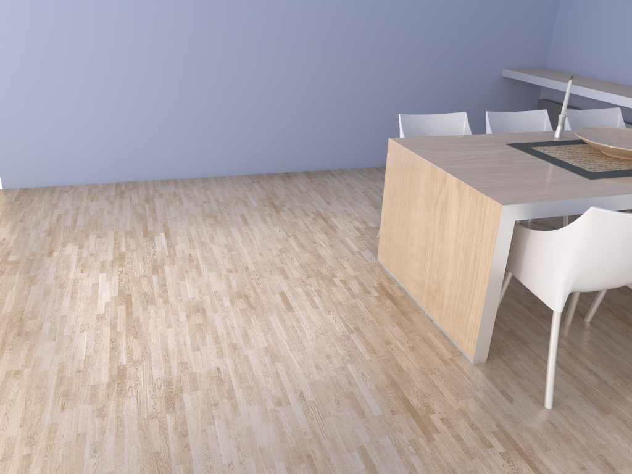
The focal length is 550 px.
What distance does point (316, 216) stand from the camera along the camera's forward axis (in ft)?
12.3

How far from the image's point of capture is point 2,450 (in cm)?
179

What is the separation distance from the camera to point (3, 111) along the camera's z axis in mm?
3792

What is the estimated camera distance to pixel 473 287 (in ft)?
7.37

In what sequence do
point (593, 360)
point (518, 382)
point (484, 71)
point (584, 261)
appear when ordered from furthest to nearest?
point (484, 71) > point (593, 360) > point (518, 382) > point (584, 261)

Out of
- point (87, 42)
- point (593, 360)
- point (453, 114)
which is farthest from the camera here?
point (87, 42)

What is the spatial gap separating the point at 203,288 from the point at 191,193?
1440mm

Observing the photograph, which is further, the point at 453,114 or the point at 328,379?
the point at 453,114

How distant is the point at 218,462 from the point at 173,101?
3.01 m

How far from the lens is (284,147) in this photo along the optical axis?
453 centimetres

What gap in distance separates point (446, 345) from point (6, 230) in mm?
2691

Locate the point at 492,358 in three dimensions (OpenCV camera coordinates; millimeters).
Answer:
(758, 522, 2355)

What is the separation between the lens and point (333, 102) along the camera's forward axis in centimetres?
450

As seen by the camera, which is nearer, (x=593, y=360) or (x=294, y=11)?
(x=593, y=360)

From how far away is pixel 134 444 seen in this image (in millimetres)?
1838

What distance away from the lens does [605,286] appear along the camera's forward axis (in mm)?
2029

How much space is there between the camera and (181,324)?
249cm

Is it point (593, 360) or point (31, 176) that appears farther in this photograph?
point (31, 176)

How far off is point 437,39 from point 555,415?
3412 mm

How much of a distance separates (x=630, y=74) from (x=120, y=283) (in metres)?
3.93

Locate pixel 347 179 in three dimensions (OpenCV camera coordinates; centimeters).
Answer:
(26, -47, 450)

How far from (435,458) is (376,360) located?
1.77ft

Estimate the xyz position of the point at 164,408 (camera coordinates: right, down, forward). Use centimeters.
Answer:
(-55, 63, 200)
